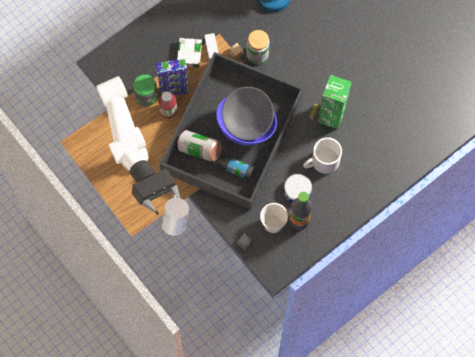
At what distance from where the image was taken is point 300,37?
4.185 meters

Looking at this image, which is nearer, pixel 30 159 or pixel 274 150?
pixel 30 159

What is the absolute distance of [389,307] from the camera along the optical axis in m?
4.865

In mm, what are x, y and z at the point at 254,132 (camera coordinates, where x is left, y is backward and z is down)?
(-53, -4017, -138)

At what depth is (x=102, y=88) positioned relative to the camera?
12.308ft

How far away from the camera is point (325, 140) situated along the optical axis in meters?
3.999

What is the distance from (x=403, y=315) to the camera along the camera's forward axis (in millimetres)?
4856

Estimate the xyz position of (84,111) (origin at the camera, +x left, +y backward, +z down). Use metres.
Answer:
(0.588, -5.108, -0.256)

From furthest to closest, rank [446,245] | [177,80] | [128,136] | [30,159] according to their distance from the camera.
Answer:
[446,245], [177,80], [128,136], [30,159]

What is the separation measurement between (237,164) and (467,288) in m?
1.312

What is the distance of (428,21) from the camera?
13.795 feet

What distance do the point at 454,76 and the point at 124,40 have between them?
3.421ft

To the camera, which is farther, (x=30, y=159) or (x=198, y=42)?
(x=198, y=42)

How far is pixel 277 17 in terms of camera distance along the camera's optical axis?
420.7 cm

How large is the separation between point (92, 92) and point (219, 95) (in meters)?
1.141

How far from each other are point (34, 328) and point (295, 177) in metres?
1.355

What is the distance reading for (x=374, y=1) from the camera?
4227 mm
